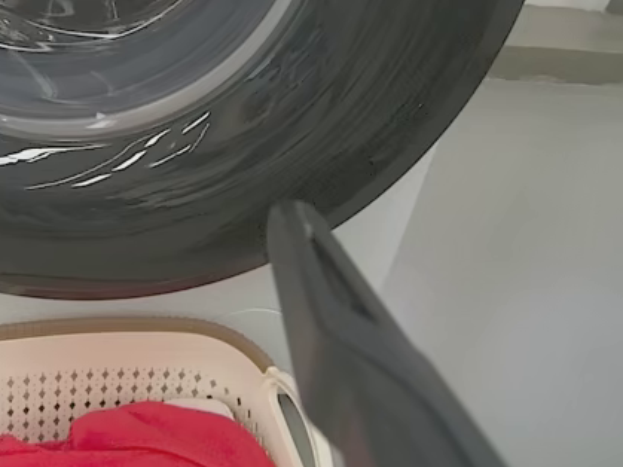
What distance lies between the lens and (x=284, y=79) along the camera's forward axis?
43.9 centimetres

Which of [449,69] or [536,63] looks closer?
[449,69]

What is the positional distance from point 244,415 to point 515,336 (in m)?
0.43

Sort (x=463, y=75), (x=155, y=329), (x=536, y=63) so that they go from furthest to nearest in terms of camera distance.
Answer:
1. (x=536, y=63)
2. (x=155, y=329)
3. (x=463, y=75)

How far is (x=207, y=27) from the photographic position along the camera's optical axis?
462 millimetres

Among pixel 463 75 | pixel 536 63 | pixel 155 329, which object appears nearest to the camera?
pixel 463 75

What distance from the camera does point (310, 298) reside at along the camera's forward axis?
8.8cm

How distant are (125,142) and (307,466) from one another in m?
0.25

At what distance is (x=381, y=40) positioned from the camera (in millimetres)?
405

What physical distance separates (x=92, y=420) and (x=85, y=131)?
0.766 feet

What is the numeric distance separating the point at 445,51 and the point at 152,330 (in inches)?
12.76

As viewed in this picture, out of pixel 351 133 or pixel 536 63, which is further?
pixel 536 63

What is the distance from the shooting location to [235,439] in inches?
21.56

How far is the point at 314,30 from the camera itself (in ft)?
1.38

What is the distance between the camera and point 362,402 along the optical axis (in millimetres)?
77

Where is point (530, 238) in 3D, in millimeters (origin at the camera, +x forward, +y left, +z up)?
(1101, -297, -5)

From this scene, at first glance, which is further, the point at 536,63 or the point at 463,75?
the point at 536,63

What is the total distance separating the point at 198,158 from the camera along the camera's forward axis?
1.516ft

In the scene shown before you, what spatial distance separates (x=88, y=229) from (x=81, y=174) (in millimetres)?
38

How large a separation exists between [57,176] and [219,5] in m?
0.16

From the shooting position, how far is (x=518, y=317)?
3.112 ft

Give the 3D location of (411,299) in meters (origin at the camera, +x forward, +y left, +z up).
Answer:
(0.924, -0.115, -0.078)

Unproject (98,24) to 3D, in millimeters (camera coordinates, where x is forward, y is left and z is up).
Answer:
(464, 140, 140)
